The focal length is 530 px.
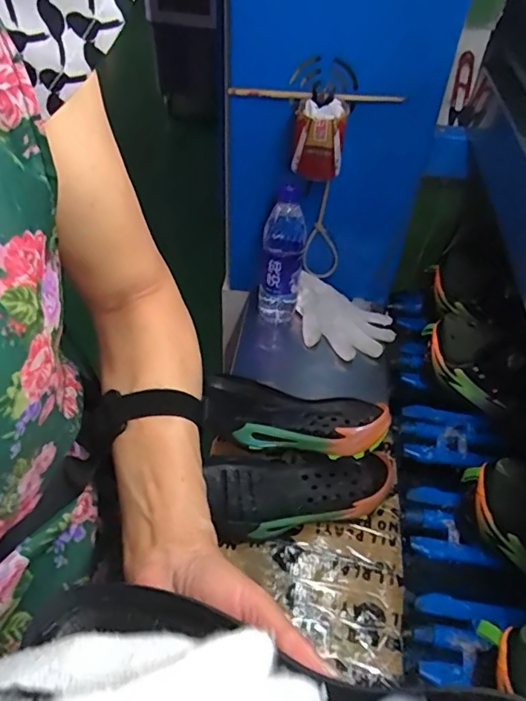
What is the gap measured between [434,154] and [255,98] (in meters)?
0.260

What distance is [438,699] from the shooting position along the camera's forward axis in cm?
19.7

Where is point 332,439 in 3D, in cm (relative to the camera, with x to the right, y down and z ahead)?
(8.1, 10.4, 61.6)

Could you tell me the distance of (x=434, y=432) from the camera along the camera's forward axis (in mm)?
766

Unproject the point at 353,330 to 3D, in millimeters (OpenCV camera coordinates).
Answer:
(144, -31, 848)

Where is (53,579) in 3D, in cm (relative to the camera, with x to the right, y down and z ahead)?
(-13.7, 14.9, 34.5)

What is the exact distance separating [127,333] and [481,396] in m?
0.558

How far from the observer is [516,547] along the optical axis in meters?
0.590

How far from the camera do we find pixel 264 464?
0.664 metres

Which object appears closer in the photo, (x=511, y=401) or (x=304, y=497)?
(x=304, y=497)

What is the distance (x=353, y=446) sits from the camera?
0.609 m

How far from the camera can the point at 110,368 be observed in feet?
1.296

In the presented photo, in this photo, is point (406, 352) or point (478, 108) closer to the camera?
point (478, 108)

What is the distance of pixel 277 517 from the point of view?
2.040ft

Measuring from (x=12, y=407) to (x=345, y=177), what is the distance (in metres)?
0.763

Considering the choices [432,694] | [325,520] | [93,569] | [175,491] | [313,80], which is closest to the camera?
[432,694]

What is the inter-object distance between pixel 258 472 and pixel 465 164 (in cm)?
49.8

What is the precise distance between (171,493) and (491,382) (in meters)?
0.560

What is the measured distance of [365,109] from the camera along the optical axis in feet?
2.621

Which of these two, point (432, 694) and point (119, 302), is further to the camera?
point (119, 302)

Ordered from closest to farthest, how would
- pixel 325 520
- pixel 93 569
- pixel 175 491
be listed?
pixel 175 491
pixel 93 569
pixel 325 520

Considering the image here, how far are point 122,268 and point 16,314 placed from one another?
0.141 metres

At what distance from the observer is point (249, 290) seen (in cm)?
90.1
